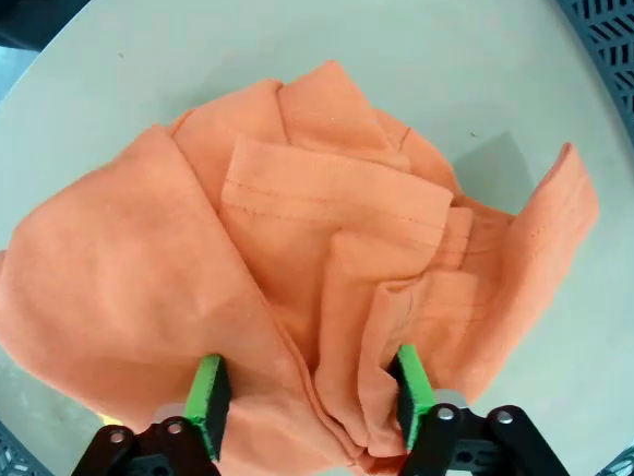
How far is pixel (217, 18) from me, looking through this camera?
18.8 cm
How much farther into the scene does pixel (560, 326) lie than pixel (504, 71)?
4.1 cm
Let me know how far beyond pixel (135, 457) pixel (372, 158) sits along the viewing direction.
4.1 cm
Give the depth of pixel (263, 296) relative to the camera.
12.1 cm
